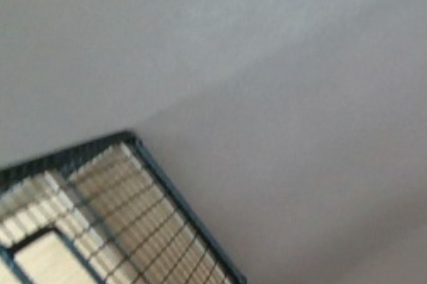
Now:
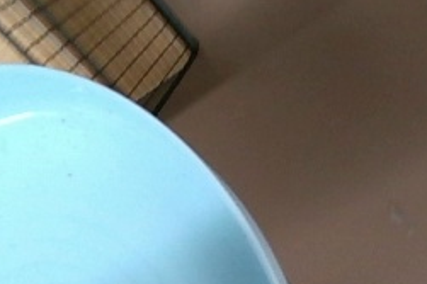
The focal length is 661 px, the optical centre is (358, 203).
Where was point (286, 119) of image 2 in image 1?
out of view
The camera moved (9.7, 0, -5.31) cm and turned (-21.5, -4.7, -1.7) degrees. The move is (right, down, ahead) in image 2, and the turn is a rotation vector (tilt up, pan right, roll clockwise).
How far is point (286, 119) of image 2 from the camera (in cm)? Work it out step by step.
Match in image 1: out of view, so can't triangulate
Depth ≈ 62.5 cm
